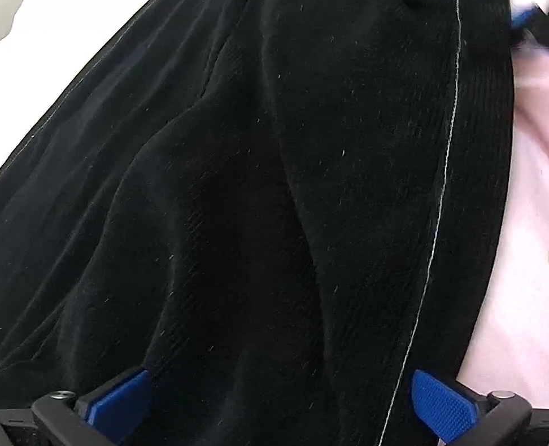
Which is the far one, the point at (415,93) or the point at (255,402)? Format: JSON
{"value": "point at (415,93)"}
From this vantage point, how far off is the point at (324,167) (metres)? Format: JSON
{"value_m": 0.162}
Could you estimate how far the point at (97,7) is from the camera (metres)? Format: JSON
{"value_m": 0.536}
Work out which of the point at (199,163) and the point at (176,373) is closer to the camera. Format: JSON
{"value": "point at (176,373)"}
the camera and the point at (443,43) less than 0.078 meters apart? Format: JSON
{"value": false}
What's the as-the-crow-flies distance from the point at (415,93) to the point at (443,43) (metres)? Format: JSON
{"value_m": 0.038}
